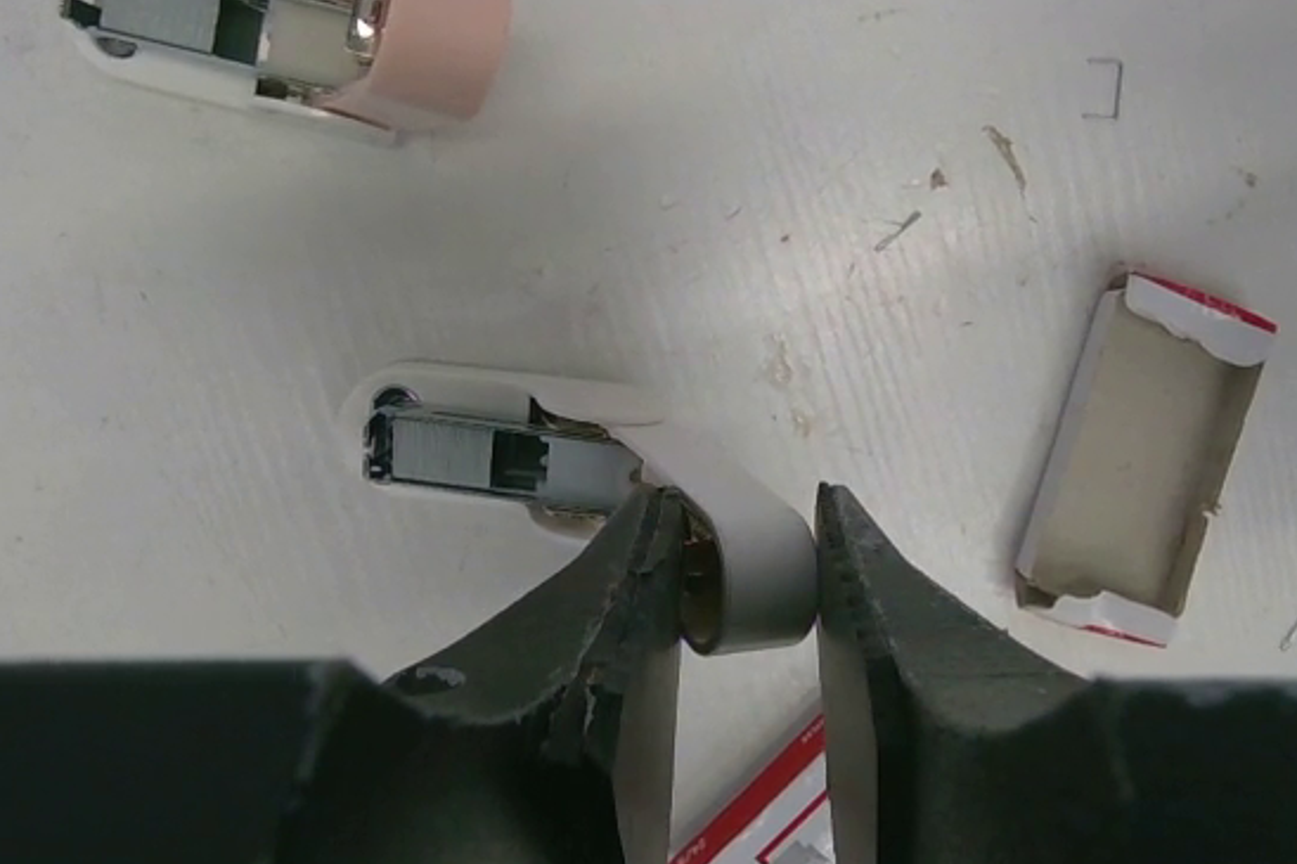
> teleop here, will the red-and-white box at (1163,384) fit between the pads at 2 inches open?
yes
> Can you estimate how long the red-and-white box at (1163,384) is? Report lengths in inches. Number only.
3.1
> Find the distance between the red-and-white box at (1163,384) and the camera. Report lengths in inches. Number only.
8.2
